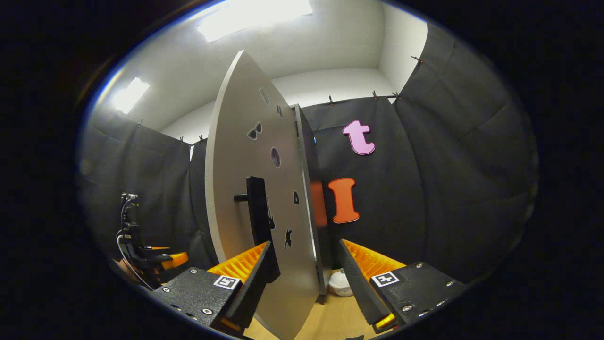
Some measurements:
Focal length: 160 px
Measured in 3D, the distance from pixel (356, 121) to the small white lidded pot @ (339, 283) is 104.5 cm.
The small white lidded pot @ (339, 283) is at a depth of 42.3 cm.
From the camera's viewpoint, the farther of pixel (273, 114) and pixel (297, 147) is pixel (297, 147).
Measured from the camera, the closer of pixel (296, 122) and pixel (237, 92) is pixel (237, 92).
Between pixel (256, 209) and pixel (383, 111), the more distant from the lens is pixel (383, 111).
